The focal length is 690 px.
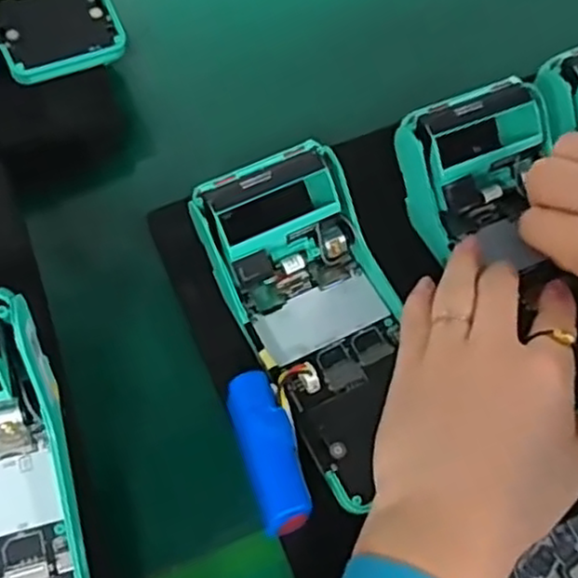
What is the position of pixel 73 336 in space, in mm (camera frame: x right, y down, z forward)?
(-108, 24, 344)

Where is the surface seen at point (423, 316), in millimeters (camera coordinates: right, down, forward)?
(63, 13, 322)

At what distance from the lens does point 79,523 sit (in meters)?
0.279

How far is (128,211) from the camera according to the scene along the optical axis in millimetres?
438

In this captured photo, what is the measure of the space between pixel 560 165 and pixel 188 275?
0.200 metres

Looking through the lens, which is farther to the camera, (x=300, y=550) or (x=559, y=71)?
(x=559, y=71)

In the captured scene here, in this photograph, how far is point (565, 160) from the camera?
323mm

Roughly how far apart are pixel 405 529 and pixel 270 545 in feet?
0.246

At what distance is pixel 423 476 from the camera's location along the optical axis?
27.1 cm

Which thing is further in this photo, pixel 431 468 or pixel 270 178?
pixel 270 178

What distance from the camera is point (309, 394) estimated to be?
1.084 feet

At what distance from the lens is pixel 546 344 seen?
294mm

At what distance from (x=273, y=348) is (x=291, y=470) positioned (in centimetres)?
7.0

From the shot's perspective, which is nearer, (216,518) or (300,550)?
(300,550)

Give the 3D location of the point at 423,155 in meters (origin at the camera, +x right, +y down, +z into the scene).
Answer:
(0.068, -0.067, 0.352)

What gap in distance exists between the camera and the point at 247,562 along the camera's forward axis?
0.308 m

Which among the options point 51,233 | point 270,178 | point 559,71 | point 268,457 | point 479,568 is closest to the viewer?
point 479,568

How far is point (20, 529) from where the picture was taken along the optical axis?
274 millimetres

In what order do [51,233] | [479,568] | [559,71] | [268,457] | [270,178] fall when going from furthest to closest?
[51,233] → [559,71] → [270,178] → [268,457] → [479,568]

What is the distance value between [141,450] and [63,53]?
24.3cm

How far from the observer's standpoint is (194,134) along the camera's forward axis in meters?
0.473

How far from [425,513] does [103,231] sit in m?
0.258

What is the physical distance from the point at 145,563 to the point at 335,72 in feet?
1.147
